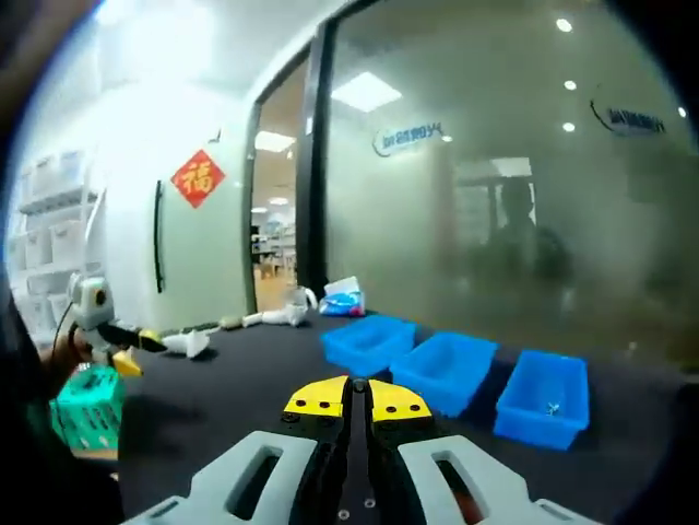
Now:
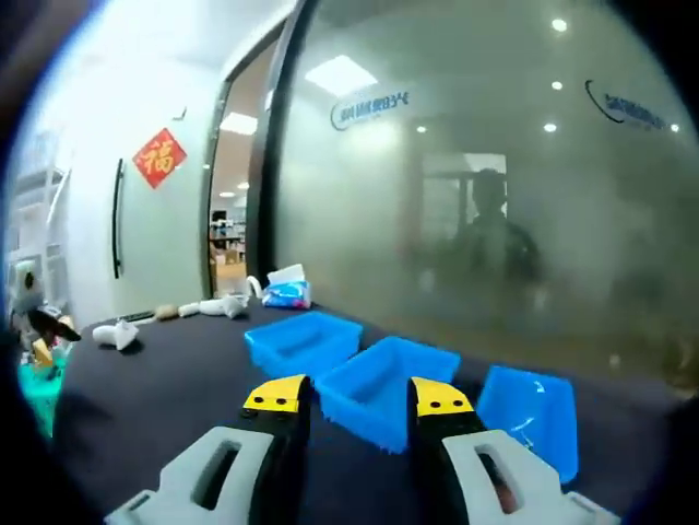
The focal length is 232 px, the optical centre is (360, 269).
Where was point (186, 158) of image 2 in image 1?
[224, 177]
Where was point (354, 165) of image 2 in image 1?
[398, 188]
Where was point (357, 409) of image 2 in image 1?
[426, 381]
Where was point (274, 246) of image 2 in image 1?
[325, 260]
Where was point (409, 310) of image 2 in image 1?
[452, 312]
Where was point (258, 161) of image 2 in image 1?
[304, 183]
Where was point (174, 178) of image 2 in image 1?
[214, 197]
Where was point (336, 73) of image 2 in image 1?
[371, 101]
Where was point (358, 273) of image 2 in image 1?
[407, 283]
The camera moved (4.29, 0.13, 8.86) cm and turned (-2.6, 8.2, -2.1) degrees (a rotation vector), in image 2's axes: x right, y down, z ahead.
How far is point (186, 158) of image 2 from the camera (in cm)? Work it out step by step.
Same point in image 1: (224, 177)
Lens distortion: too large to triangulate
Estimated depth ≈ 112.1 cm
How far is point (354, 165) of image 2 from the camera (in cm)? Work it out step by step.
Same point in image 1: (398, 188)
Lens distortion: too large to triangulate
Estimated depth ≈ 52.8 cm
